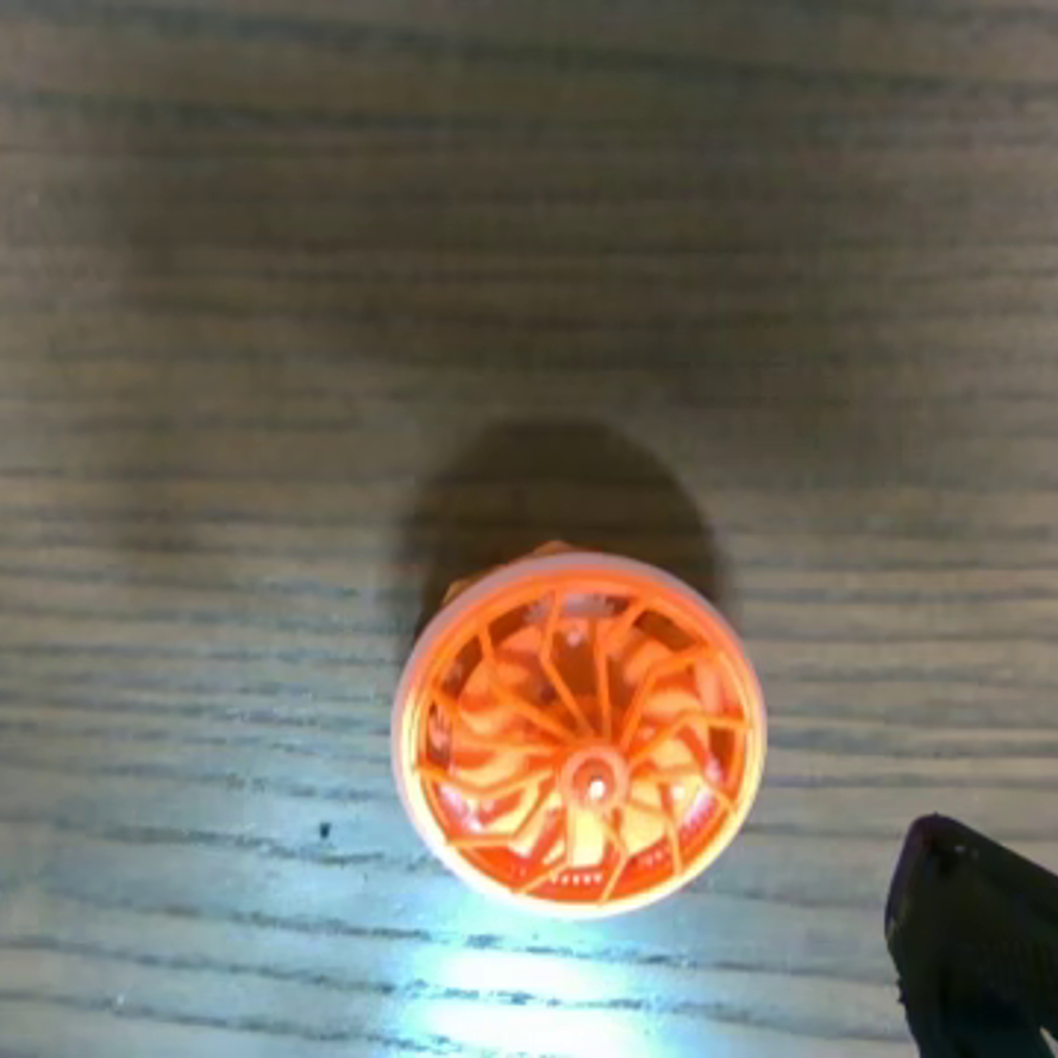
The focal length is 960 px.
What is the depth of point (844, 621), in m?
0.15
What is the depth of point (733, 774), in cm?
13.3
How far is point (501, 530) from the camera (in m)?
0.15
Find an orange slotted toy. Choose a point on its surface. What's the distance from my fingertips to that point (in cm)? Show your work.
Where the fingertips would meet: pixel (413, 868), depth ≈ 9.5 cm
Orange slotted toy: pixel (580, 721), depth ≈ 12.5 cm
Ahead = object depth - fingertip depth = 12.5 - 9.5 = 3.0 cm
Right of the fingertips ≈ 2.1 cm
Down from the fingertips ≈ -0.9 cm
Straight-line distance = √(ahead² + right² + down²) = √(3.0² + 2.1² + (-0.9)²) = 3.8 cm
